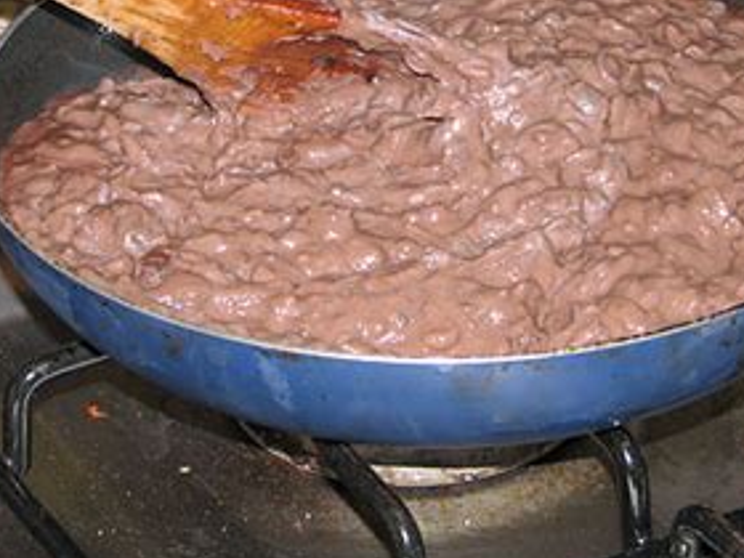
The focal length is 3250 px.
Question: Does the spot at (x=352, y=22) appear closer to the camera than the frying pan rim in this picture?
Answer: No

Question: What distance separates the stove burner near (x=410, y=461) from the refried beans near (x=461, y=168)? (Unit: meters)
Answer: 0.091

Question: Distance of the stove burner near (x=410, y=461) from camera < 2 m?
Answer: Yes

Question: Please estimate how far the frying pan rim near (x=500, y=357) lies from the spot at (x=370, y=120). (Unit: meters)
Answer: 0.150

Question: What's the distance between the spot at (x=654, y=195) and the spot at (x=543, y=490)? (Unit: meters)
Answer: 0.097

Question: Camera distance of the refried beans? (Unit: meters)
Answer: 0.959

